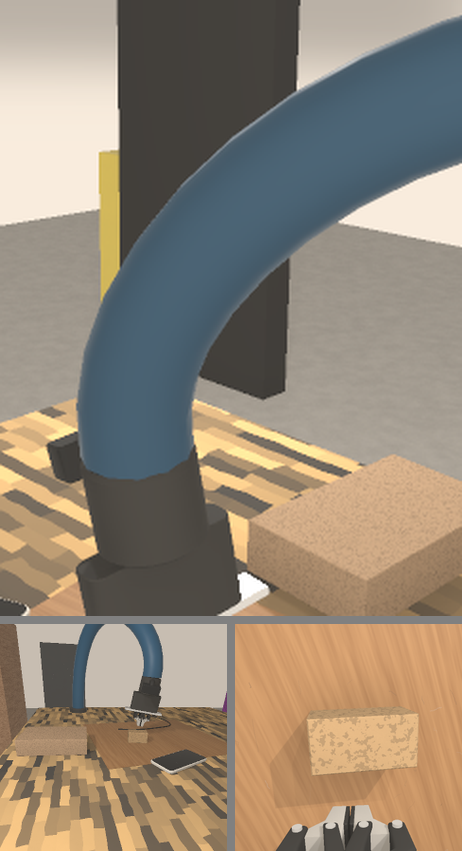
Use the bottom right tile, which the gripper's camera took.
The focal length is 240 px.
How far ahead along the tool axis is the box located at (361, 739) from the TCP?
0.6 centimetres
